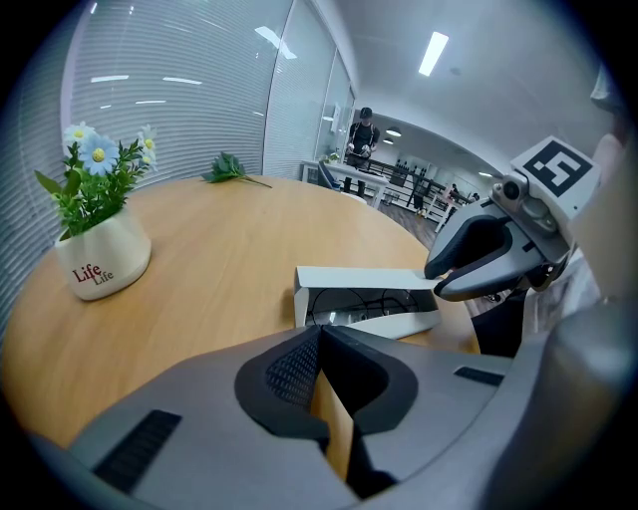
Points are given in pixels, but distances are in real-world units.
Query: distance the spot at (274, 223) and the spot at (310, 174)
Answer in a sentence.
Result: The direct distance between the spot at (274, 223) and the spot at (310, 174) works out to 1750 mm.
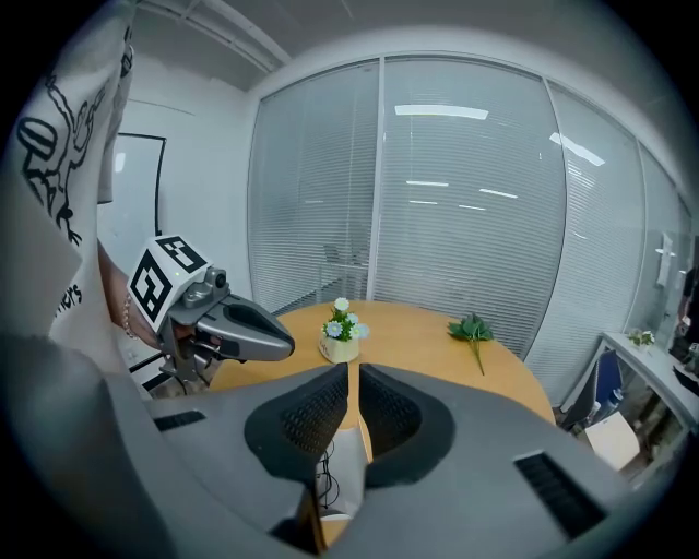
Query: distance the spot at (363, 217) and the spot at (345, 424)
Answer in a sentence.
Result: The direct distance between the spot at (363, 217) and the spot at (345, 424) works out to 934 mm.
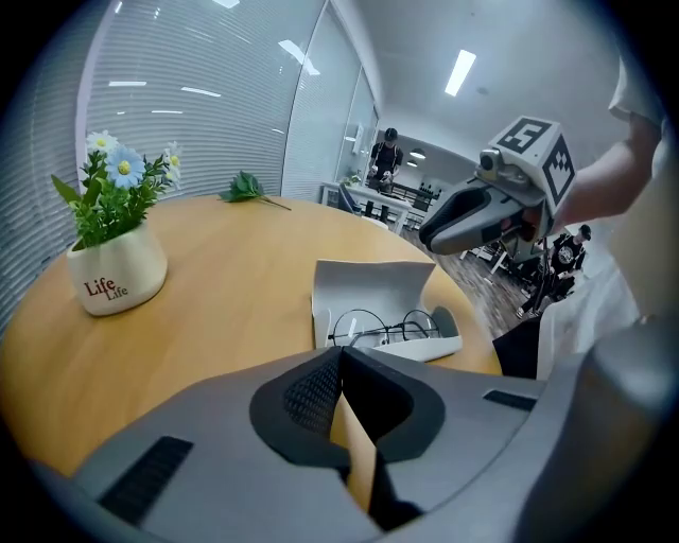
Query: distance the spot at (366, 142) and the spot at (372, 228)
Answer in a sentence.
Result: The direct distance between the spot at (366, 142) and the spot at (372, 228) works out to 3345 mm.
